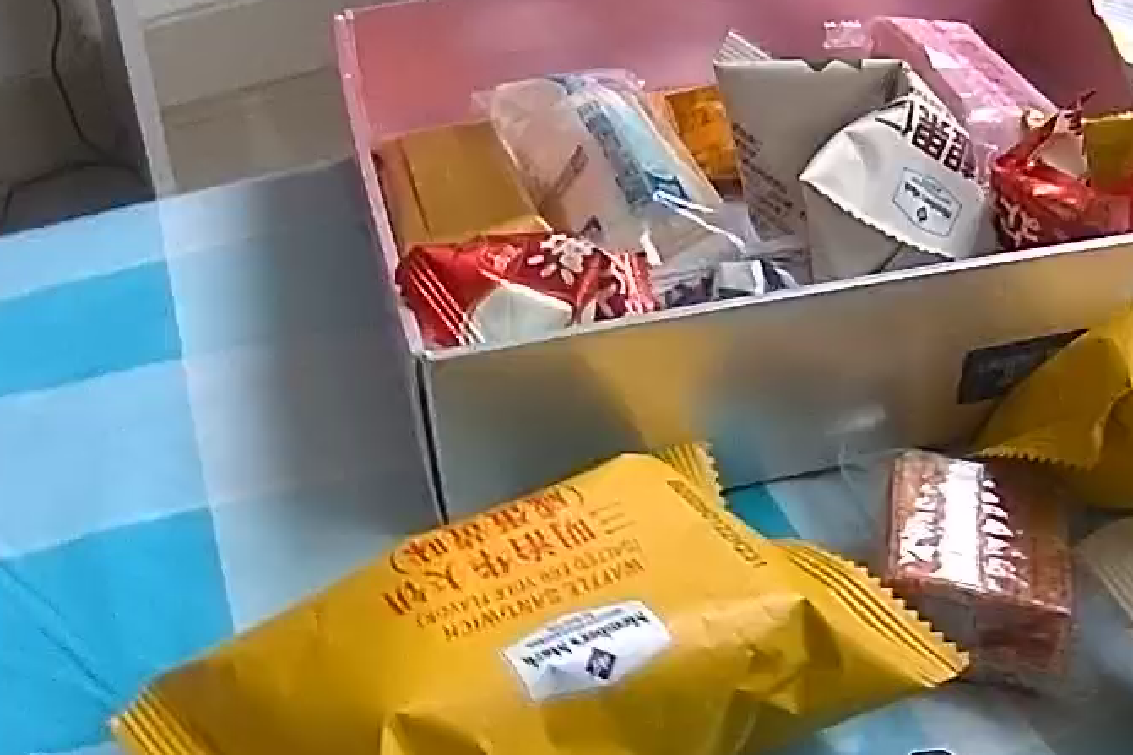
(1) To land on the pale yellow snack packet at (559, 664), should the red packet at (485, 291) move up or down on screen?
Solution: down
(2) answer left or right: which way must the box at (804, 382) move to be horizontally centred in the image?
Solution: left
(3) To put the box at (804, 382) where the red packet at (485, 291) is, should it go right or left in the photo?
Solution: left
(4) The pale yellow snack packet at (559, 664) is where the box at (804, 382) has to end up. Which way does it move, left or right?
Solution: left
